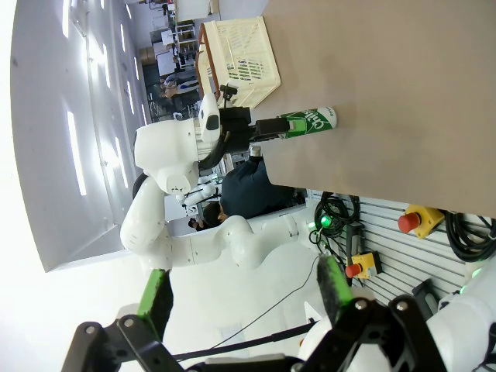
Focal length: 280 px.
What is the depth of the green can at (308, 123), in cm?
62.1
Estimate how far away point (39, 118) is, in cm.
223.6
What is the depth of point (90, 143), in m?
3.680
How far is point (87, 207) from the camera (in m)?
3.227
